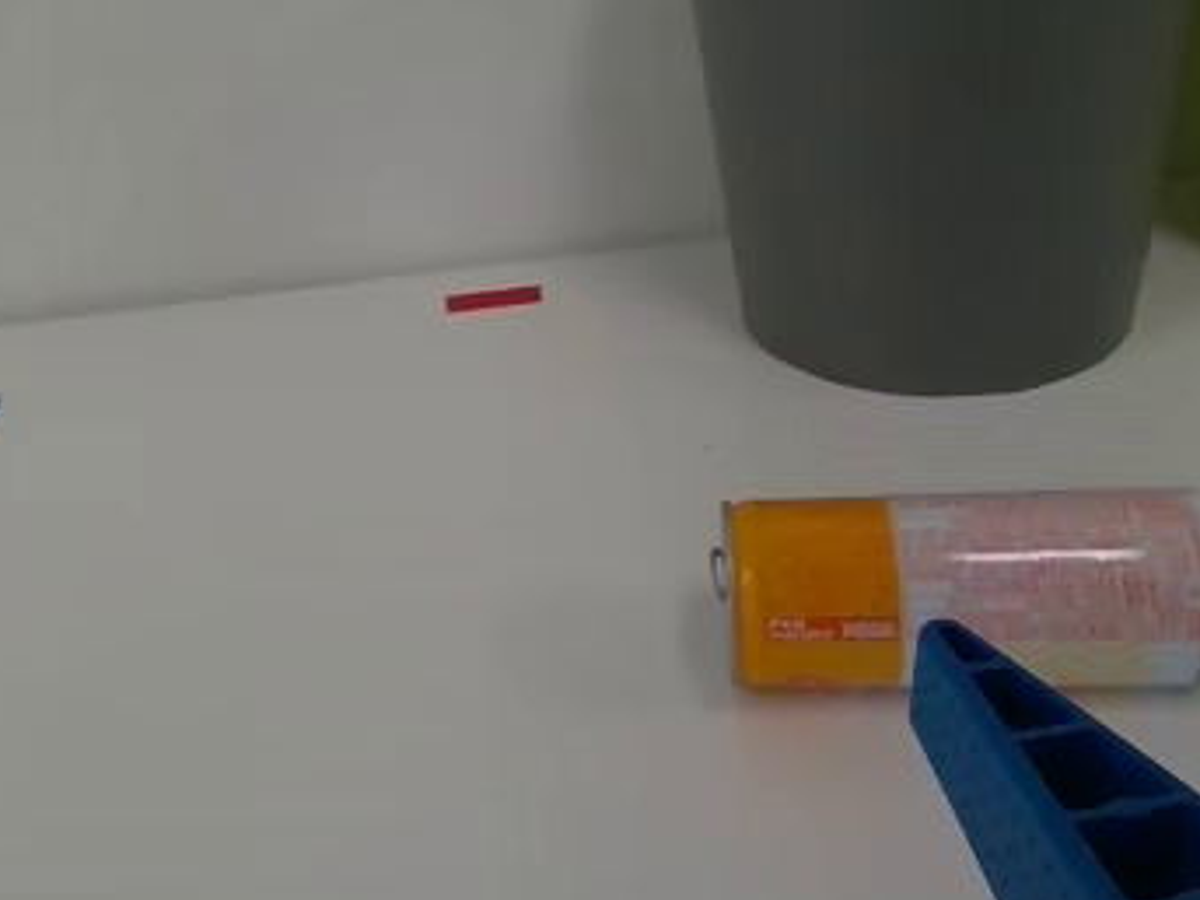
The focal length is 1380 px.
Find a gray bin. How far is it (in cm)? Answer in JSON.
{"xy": [953, 85], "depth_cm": 46.2}
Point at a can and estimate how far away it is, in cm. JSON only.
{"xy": [988, 590], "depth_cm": 35.8}
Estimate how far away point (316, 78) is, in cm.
65.7
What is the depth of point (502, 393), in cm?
57.4
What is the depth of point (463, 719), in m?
0.404
